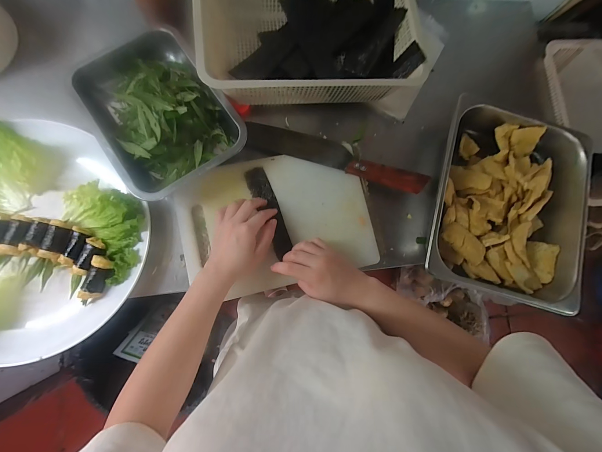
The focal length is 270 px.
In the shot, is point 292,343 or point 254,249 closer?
point 292,343

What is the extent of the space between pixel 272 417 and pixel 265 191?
0.324 metres

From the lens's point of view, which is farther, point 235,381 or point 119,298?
point 119,298

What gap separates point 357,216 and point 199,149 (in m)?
0.279

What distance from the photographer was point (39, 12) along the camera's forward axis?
45.9cm

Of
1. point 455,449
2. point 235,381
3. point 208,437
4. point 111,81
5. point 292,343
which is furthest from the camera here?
point 111,81

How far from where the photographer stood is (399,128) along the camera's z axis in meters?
0.527

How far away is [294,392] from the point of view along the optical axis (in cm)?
21.3

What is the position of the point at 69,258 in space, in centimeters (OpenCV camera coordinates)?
(-33.8, 4.7, 39.3)

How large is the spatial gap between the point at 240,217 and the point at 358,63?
34.5 cm

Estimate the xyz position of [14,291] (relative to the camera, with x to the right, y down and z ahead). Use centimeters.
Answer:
(-40.8, 9.3, 38.3)

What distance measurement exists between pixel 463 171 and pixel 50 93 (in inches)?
28.88

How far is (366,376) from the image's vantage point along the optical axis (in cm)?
20.3

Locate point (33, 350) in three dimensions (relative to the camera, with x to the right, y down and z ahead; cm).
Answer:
(-36.9, 17.2, 37.1)

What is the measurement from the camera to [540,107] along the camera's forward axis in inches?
21.14

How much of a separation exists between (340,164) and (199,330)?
1.071 ft

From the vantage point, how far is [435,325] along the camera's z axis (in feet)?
1.125

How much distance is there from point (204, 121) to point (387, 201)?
33.7 cm

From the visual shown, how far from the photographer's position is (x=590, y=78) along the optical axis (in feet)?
1.834

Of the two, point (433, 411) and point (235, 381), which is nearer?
point (433, 411)

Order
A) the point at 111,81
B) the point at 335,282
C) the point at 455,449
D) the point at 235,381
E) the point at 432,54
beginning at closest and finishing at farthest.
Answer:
the point at 455,449, the point at 235,381, the point at 335,282, the point at 111,81, the point at 432,54

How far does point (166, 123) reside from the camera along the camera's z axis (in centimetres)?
40.0

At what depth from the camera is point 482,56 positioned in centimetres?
56.1
